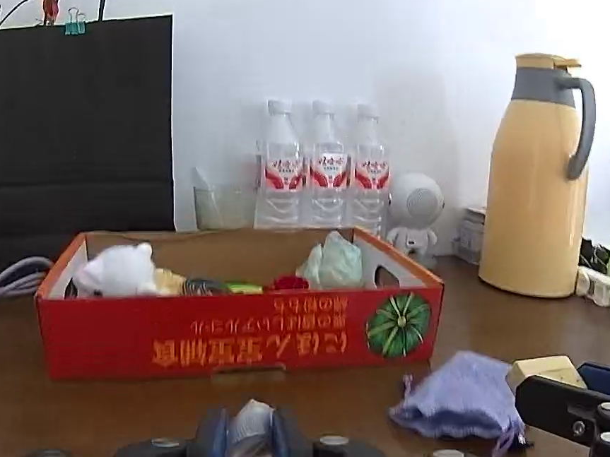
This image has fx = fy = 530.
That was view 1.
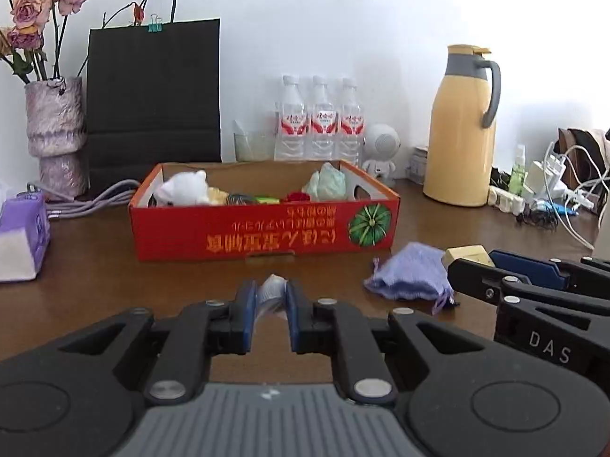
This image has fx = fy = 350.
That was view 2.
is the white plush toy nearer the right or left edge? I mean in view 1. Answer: left
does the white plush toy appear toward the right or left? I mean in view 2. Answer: left
